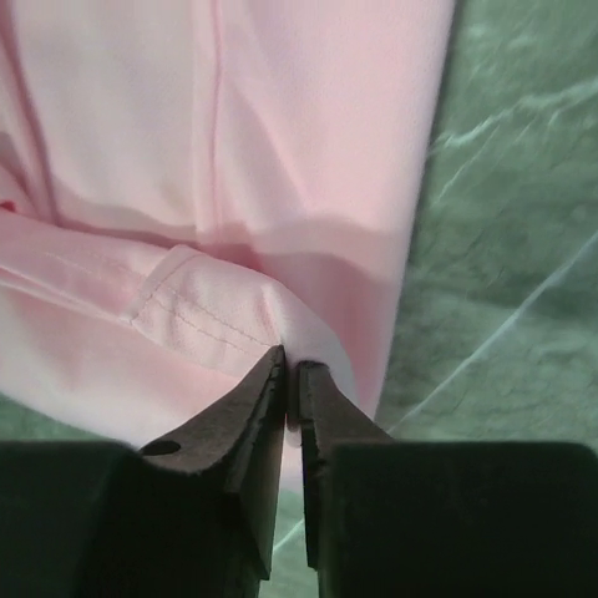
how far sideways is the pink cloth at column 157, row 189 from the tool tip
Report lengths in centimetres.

Left 5.5 centimetres.

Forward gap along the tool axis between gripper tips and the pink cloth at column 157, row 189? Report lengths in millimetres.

72 millimetres.

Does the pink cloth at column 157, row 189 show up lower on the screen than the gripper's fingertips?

No.

